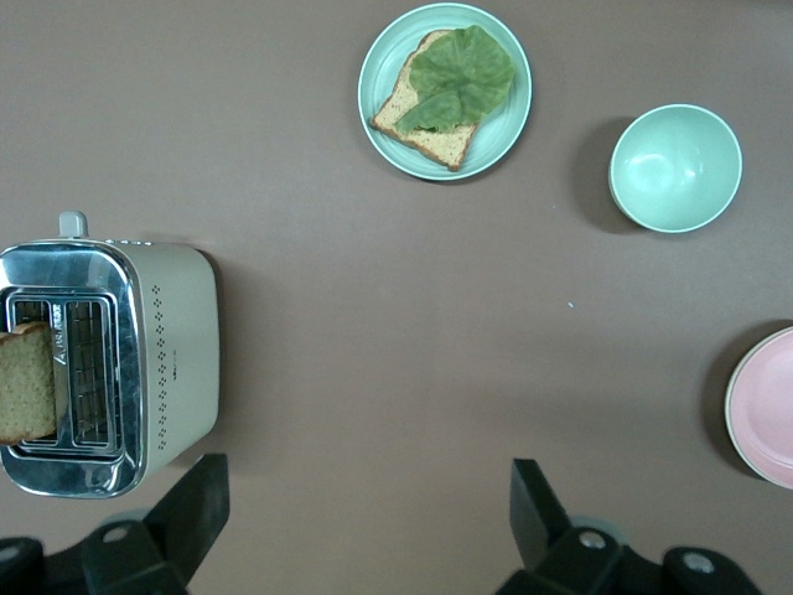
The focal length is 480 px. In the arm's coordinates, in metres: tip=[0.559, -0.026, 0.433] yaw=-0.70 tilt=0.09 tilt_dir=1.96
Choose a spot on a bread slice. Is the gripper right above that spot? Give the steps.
Bread slice: pixel (26, 347)
Where the gripper would land: (420, 336)
Gap right in the picture: about -0.356 m
Gap up in the picture: about 0.016 m (measured in the arm's xy plane; from this camera angle, the point appears below the landing spot)
Picture right, in the arm's axes = (cos(yaw), sin(yaw)) = (cos(-0.70), sin(-0.70)) = (0.765, -0.644)
Picture up, in the arm's axes = (-sin(yaw), cos(yaw)) = (0.644, 0.765)
Move = gap right * picture right + gap up * picture up = -0.356 * (0.765, -0.644) + 0.016 * (0.644, 0.765) = (-0.262, 0.242) m
Target = tip + move = (0.559, -0.026) + (-0.262, 0.242) = (0.297, 0.216) m
Distance to move = sqrt((-0.262)^2 + 0.242^2) = 0.357 m
Lined up (within 0.02 m)? 0.357 >= 0.02, so no
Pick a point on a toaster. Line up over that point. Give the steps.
Toaster: pixel (128, 306)
Where the gripper would land: (420, 336)
Gap right in the picture: about -0.264 m
Gap up in the picture: about 0.051 m
Picture right, in the arm's axes = (cos(yaw), sin(yaw)) = (cos(-0.70), sin(-0.70)) = (0.765, -0.644)
Picture up, in the arm's axes = (-sin(yaw), cos(yaw)) = (0.644, 0.765)
Move = gap right * picture right + gap up * picture up = -0.264 * (0.765, -0.644) + 0.051 * (0.644, 0.765) = (-0.169, 0.209) m
Target = tip + move = (0.559, -0.026) + (-0.169, 0.209) = (0.390, 0.183) m
Distance to move = sqrt((-0.169)^2 + 0.209^2) = 0.269 m
Lined up already (within 0.02 m)? 0.269 >= 0.02, so no
